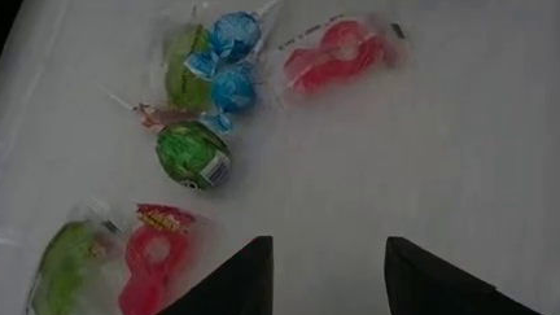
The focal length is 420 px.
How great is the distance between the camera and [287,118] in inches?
7.79

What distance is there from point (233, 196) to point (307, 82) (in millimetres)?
62

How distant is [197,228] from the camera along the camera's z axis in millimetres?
190

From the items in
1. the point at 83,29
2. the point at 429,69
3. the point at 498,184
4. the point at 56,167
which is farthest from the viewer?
the point at 83,29

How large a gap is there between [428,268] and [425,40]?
0.140 m

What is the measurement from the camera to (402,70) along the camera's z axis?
192 millimetres

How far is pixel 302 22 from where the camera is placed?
0.213 m

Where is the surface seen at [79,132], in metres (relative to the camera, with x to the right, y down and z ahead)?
(-0.104, -0.013, 0.224)

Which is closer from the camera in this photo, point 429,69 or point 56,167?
point 429,69

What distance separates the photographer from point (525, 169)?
0.165m

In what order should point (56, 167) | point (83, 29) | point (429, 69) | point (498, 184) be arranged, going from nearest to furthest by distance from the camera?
1. point (498, 184)
2. point (429, 69)
3. point (56, 167)
4. point (83, 29)

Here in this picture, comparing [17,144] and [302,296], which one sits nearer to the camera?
[302,296]

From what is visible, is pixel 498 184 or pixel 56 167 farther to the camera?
pixel 56 167

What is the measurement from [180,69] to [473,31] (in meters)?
0.137

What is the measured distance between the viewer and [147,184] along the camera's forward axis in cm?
20.4

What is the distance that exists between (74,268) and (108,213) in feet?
0.097

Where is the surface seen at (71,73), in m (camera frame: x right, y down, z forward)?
(-0.115, -0.046, 0.239)

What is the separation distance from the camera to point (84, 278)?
0.187 metres

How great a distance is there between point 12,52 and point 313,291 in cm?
22.4

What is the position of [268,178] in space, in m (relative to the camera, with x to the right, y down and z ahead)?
(-0.005, 0.010, 0.190)

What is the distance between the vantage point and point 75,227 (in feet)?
0.642

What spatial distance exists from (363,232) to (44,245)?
0.506ft

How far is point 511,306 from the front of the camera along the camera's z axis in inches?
2.59
